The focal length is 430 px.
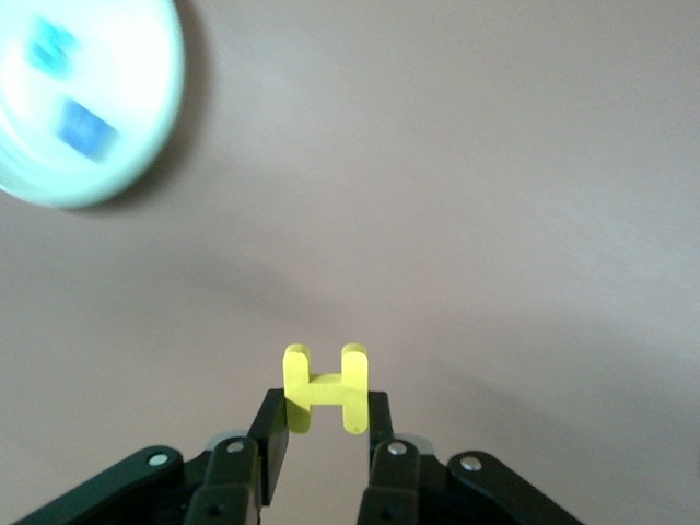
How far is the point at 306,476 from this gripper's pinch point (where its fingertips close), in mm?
187

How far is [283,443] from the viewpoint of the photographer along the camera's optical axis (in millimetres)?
154

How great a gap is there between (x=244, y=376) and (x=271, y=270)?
8.5cm

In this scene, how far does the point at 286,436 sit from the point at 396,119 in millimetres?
211

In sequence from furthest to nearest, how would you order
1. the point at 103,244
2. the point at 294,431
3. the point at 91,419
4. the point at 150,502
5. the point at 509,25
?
the point at 91,419 → the point at 103,244 → the point at 509,25 → the point at 294,431 → the point at 150,502

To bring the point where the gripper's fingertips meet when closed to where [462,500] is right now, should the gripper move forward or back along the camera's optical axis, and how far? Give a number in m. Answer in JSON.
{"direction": "back", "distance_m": 0.061}

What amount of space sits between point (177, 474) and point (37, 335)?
0.319m

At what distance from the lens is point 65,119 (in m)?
0.308

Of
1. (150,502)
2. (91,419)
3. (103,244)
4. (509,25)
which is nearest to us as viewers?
(150,502)

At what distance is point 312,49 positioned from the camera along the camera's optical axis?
0.931 ft

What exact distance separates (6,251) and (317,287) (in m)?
0.259

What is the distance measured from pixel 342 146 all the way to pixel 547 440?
0.810ft

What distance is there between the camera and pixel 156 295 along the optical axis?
1.060 ft

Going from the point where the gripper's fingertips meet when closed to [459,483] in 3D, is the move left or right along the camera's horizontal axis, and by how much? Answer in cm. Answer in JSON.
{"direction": "right", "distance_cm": 3.7}

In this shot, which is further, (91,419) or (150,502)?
(91,419)

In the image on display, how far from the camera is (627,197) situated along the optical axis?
0.265 m

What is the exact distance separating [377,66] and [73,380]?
33.9 centimetres

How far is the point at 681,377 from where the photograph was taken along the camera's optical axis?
0.897 ft

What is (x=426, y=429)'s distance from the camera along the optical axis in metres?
0.303

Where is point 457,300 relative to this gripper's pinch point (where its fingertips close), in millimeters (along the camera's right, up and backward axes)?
(81, 40, -125)

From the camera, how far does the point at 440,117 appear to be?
0.908ft

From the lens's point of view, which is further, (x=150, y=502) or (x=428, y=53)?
(x=428, y=53)

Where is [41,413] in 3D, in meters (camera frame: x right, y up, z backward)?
(-0.262, -0.123, -0.353)

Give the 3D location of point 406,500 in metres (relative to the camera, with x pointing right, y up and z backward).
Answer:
(0.011, -0.049, -0.089)

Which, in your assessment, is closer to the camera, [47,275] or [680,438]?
[680,438]

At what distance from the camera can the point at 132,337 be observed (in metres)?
0.331

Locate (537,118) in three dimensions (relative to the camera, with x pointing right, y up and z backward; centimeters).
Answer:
(11.7, 9.4, -26.8)
